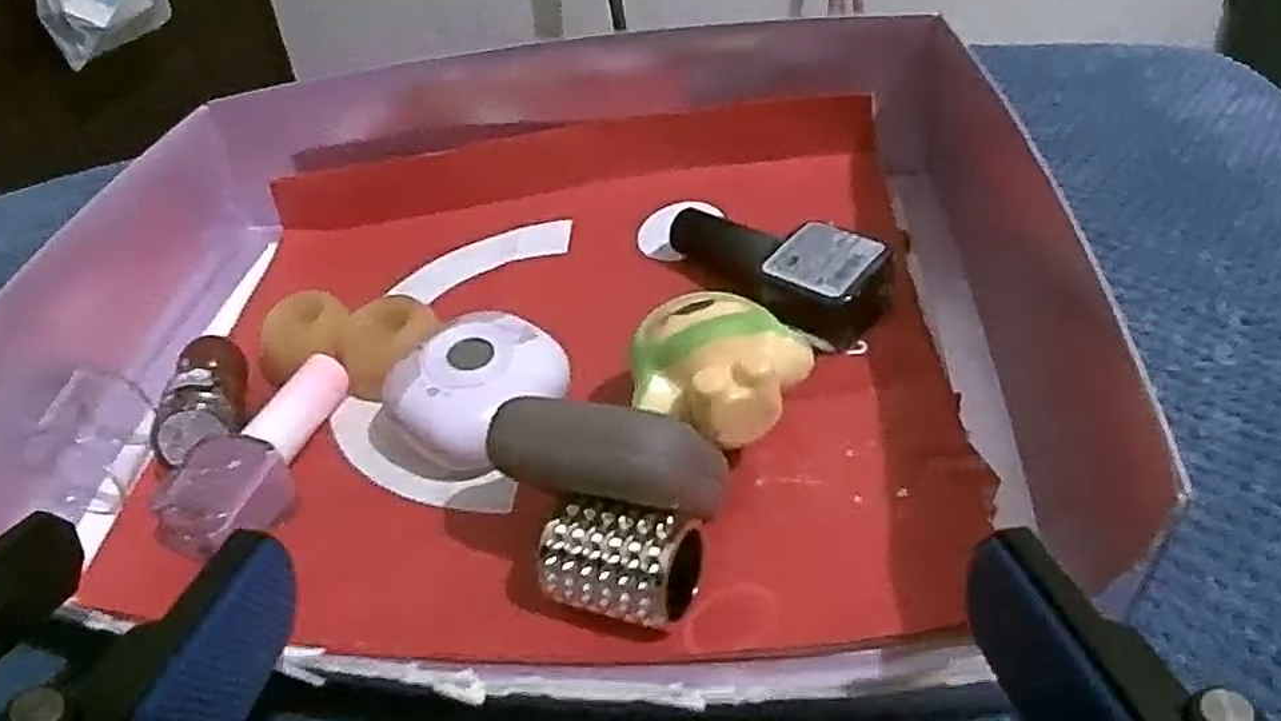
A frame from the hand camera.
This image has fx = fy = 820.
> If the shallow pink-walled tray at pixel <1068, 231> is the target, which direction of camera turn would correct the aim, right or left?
right
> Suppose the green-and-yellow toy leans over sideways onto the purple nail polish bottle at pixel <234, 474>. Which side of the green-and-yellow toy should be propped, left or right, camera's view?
left
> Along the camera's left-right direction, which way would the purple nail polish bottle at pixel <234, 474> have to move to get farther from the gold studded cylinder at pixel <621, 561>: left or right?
left
